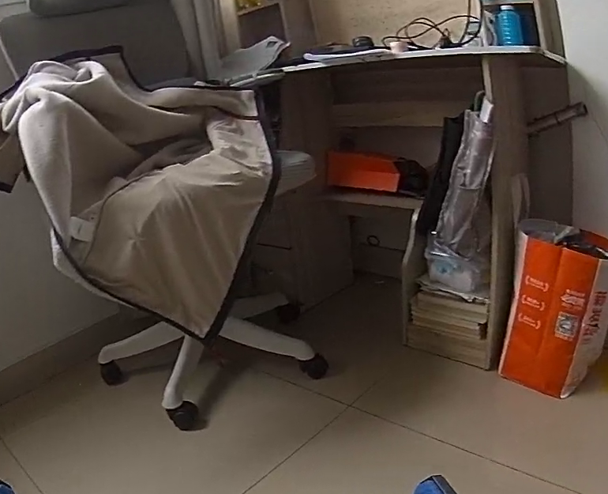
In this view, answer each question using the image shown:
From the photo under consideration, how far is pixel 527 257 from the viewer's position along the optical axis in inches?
36.62

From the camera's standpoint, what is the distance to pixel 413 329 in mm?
1178

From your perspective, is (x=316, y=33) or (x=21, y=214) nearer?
(x=21, y=214)

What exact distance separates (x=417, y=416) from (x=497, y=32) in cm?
91.4

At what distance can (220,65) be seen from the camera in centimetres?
130.3

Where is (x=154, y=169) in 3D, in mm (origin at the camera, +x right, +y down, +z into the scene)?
(-285, -159, 920)

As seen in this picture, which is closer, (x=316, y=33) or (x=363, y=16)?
(x=363, y=16)

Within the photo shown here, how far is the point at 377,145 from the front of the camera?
1.450m

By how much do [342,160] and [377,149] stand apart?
0.124 meters

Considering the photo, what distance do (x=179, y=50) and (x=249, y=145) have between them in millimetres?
506

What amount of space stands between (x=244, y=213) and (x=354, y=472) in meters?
0.491

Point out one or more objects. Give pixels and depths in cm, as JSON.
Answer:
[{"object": "orange bag", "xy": [557, 307], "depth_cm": 89.7}, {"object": "blanket", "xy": [139, 189], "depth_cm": 79.3}]

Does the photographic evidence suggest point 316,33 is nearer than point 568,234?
No

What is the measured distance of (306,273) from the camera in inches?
57.00

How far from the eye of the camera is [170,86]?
3.327 feet

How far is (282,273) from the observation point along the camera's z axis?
1.437 m

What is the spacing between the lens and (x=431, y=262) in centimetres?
112.7

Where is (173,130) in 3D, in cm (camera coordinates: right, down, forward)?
(-25.7, -24.7, 96.3)
